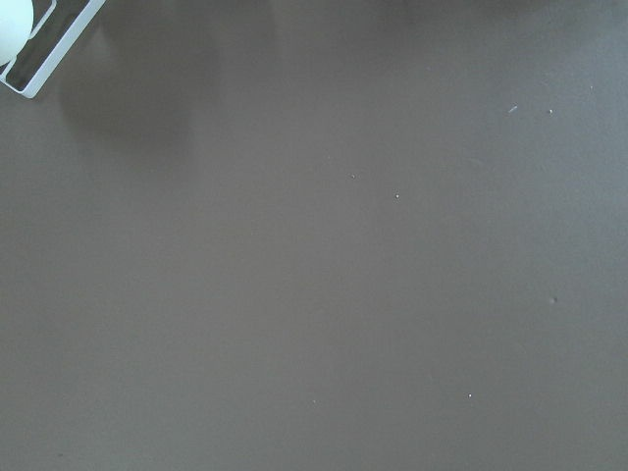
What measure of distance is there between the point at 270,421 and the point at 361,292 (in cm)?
13.5

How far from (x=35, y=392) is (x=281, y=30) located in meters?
0.381

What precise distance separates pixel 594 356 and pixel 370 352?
19.1 centimetres

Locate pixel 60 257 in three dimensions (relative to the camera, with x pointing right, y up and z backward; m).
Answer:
(-0.221, -0.017, -0.397)

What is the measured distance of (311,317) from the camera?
1.287 feet

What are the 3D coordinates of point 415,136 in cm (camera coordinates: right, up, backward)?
(8.8, 8.8, -39.6)

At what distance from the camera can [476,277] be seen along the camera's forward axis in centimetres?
39.2

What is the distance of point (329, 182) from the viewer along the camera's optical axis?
39.6cm

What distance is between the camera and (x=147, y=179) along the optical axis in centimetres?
39.8

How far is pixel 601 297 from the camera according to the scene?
39.0cm

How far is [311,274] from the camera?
39.4cm

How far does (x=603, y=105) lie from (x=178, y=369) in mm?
434

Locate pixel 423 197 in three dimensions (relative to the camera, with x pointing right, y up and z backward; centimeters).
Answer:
(9.4, 3.5, -39.4)

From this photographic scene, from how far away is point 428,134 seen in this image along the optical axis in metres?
0.396

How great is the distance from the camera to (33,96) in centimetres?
39.9

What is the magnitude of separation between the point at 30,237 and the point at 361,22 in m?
0.345

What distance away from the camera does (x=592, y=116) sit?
39.5 cm

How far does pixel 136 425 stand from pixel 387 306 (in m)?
0.238
